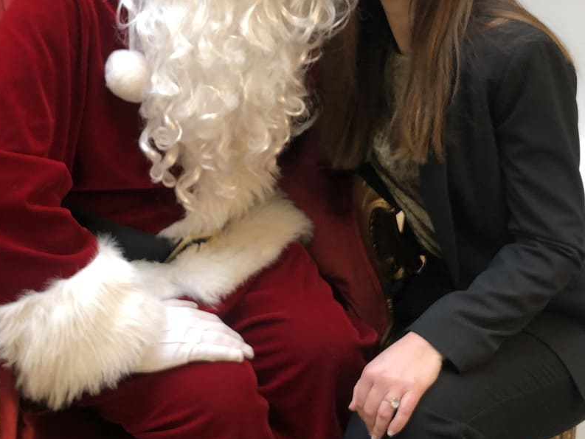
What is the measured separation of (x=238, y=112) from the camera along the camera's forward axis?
136 centimetres

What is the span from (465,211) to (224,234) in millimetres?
388

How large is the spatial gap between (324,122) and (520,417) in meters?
0.54

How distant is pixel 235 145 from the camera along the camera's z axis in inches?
54.8

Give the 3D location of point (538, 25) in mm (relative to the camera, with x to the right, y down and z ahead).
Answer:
(347, -274, 1230)

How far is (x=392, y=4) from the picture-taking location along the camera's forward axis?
4.29ft

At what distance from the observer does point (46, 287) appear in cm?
119

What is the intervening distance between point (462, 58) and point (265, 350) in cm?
52

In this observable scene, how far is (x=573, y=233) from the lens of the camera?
122 cm

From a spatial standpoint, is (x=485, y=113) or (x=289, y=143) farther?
(x=289, y=143)

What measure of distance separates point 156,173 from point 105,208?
0.13m

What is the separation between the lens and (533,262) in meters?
1.21

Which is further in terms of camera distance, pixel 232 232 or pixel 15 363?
pixel 232 232

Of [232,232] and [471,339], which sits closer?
[471,339]

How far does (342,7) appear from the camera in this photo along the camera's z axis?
4.56 feet

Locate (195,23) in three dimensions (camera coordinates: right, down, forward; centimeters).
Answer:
(-15, -30, 131)

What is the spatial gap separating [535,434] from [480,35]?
57cm

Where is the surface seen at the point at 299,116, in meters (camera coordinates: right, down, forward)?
(0.01, -0.17, 1.46)

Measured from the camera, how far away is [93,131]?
1.34 metres

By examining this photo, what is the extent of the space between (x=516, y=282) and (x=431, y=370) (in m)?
0.17

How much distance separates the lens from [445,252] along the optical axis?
4.46ft
